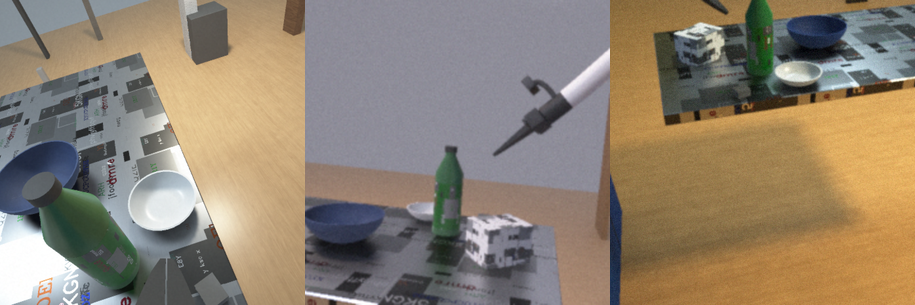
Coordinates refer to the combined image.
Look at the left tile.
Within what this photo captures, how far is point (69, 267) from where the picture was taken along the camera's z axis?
37.5cm

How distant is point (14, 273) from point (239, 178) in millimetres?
1091

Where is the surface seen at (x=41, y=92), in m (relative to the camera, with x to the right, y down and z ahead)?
(-0.374, -0.202, 0.831)

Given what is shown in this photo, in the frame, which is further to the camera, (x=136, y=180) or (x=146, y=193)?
(x=136, y=180)

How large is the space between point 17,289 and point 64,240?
222 mm

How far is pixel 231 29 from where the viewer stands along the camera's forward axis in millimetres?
2537

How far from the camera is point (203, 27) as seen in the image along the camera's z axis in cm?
196.2

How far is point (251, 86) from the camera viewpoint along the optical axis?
69.59 inches

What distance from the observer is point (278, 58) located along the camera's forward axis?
1933mm

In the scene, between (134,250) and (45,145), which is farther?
(45,145)

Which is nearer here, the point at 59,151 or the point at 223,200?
the point at 59,151

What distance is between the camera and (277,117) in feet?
4.85

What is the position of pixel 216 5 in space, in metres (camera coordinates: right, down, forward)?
(0.543, -1.237, 1.988)

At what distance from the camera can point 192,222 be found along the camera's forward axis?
374mm

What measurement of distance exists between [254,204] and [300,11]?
186.6 cm

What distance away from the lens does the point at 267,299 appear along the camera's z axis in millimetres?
862

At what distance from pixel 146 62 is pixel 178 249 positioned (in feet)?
7.75

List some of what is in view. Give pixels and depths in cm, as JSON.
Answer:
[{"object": "bottle", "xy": [82, 231], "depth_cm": 23.6}, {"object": "bowl", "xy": [162, 200], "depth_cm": 41.1}, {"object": "block", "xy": [211, 292], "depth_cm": 28.7}]
